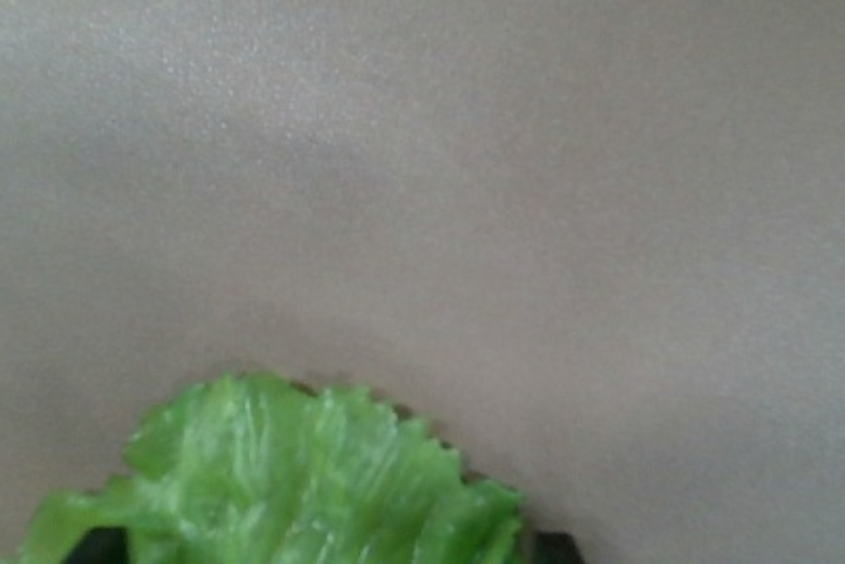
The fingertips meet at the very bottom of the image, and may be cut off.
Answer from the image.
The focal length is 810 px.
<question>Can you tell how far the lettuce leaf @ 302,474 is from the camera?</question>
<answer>Depth: 15.3 cm.</answer>
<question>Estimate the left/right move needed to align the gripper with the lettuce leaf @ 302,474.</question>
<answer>From here, 0.6 cm to the left.</answer>
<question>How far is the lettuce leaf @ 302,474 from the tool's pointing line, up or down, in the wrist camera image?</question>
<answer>2.1 cm up in the wrist view.</answer>
